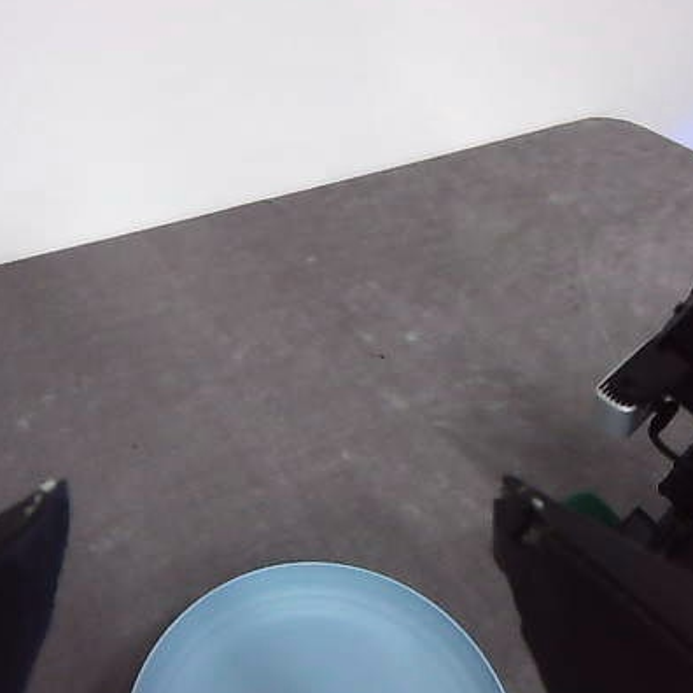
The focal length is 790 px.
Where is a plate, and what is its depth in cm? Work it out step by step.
Location: (301, 664)
Endpoints: (144, 664), (489, 664)
Span in the image = 489 - 144 = 345 px
Actual span ≈ 19.3 cm
Depth = focal length × actual span / span in the image = 790 × 19.3 / 345 = 44.2 cm
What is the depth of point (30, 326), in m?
0.709
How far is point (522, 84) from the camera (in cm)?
100.2
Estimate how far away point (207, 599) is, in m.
0.463
